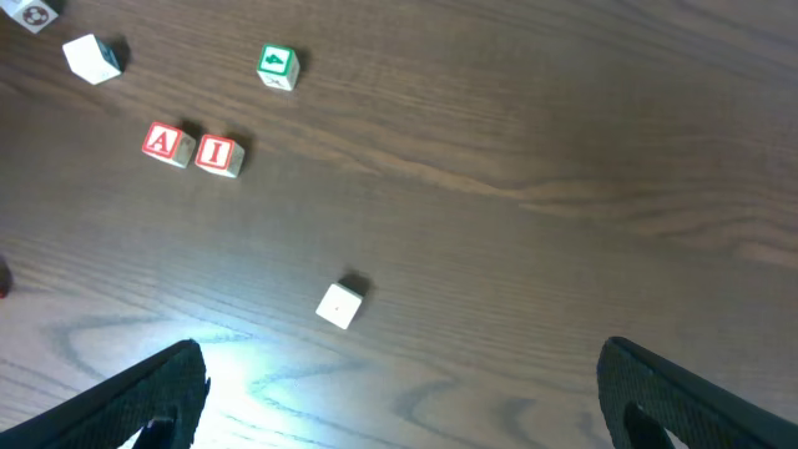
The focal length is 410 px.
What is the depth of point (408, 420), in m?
0.377
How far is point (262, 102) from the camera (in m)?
0.411
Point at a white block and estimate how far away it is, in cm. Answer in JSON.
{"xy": [342, 301], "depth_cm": 36.0}
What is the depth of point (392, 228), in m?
0.399
